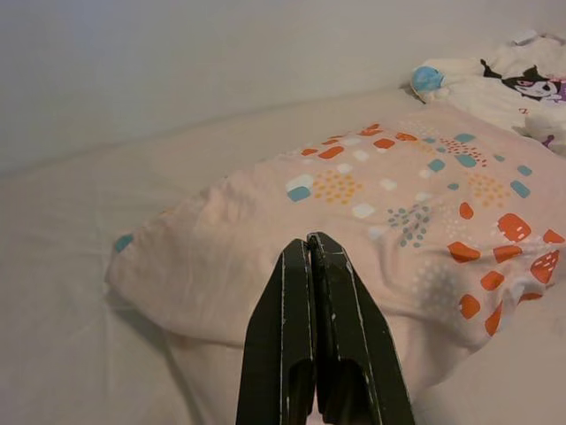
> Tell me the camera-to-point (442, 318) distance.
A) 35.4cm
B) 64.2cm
A) 35.4cm
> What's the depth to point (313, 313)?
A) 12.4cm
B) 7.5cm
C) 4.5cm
B) 7.5cm
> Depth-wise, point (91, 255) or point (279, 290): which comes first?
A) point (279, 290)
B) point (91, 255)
A) point (279, 290)
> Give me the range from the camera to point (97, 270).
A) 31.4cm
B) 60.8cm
B) 60.8cm
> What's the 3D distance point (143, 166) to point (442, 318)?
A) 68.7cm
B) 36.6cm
A) 68.7cm
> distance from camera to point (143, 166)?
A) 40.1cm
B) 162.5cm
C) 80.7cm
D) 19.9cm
C) 80.7cm
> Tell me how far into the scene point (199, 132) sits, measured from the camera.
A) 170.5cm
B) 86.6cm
B) 86.6cm
